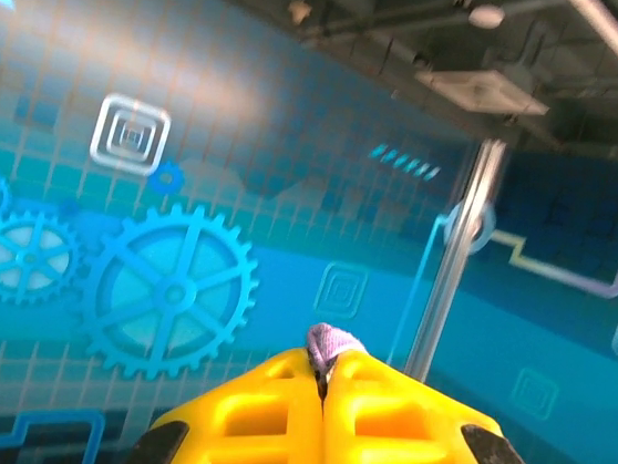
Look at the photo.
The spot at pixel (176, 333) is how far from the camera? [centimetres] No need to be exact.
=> The camera is 71 centimetres from the spot at pixel (176, 333).
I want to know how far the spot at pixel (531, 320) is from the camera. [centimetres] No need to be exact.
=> 84 centimetres or so.
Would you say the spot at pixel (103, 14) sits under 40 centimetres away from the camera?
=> Nope.
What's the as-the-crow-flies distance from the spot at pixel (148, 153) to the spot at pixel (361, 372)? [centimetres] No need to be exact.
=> I'd say 60 centimetres.
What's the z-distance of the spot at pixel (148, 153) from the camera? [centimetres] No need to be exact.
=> Roughly 61 centimetres.
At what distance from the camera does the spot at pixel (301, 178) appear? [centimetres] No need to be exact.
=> About 75 centimetres.
